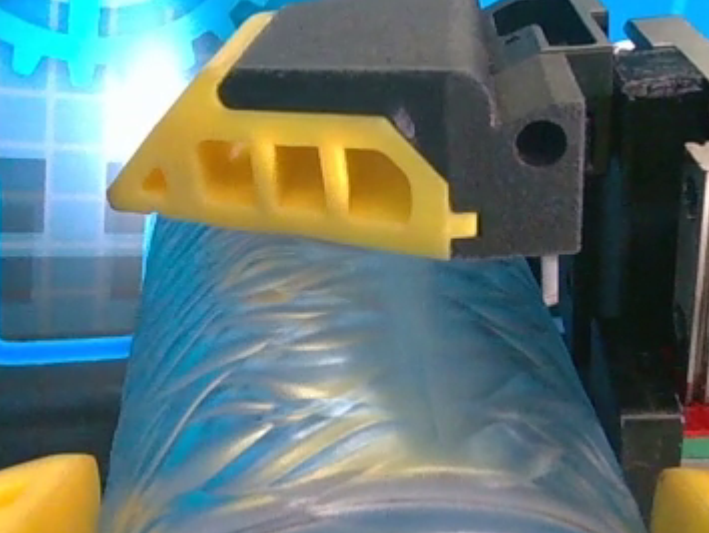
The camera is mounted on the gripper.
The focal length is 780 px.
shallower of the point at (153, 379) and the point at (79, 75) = the point at (153, 379)
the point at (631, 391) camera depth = 4.2 inches
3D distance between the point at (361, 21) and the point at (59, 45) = 17.9 inches
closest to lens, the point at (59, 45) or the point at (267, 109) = the point at (267, 109)
